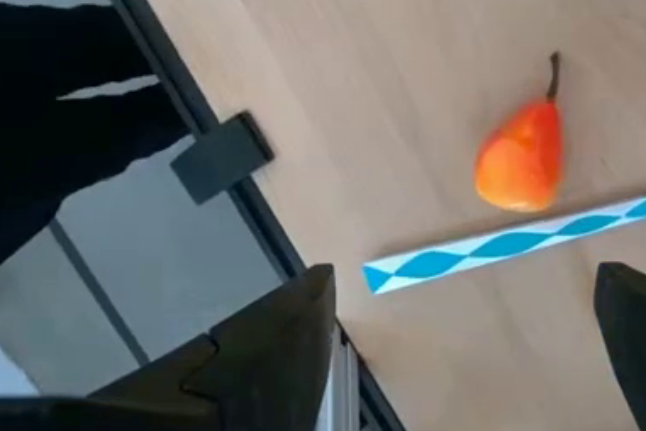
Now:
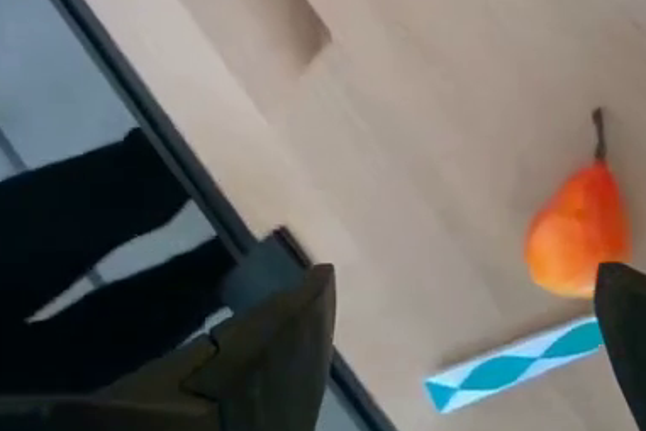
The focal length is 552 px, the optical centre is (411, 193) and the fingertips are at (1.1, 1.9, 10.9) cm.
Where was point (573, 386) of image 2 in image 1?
[491, 282]
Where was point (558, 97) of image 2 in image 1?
[523, 37]
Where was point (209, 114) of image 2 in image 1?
out of view
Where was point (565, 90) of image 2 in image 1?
[531, 32]
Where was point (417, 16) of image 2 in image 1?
out of view
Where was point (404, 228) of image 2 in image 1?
[366, 130]
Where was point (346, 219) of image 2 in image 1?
[312, 114]
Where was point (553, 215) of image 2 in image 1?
[504, 139]
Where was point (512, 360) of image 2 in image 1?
[444, 255]
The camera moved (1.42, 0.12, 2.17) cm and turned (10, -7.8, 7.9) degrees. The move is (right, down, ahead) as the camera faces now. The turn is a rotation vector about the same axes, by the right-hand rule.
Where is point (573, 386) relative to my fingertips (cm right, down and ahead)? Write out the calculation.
Same point in image 1: (491, 282)
Lens distortion: small, but the point shifts too little to triangulate reliably
Estimated depth ≈ 19.1 cm
Right of the camera = (x - centre x) * depth / focal length = (573 - 411) * 19.1 / 552 = 5.6 cm
Down from the camera = (y - centre y) * depth / focal length = (386 - 193) * 19.1 / 552 = 6.7 cm
Offset = (right, down, depth) - fingertips = (5.6, 6.7, 19.1) - (1.1, 1.9, 10.9) = (4.5, 4.8, 8.2) cm
Between the fingers? no
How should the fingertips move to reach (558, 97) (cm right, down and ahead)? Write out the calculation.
Same point in image 1: (523, 37)
Lens distortion: small
Corrected for the turn = (523, 37) rotated by (-10, 7.8, -7.9) degrees = (582, 115)
Shift in x = 582 - 558 = 24 px
Pixels from centre = 582 - 411 = 171 px
Depth = (focal length * move right - pixels from centre * move ahead) / shift = (552 * 1.42 - 171 * 2.17) / 24 = (783.84 - 371.07) / 24 = 412.77 / 24 = 17.2 cm
Right of the camera = (x - centre x) * depth / focal length = (558 - 411) * 17.2 / 552 = 4.6 cm
Down from the camera = (y - centre y) * depth / focal length = (97 - 193) * 17.2 / 552 = -3.0 cm
Offset = (right, down, depth) - fingertips = (4.6, -3.0, 17.2) - (1.1, 1.9, 10.9) = (3.5, -4.9, 6.3) cm
Between the fingers? no
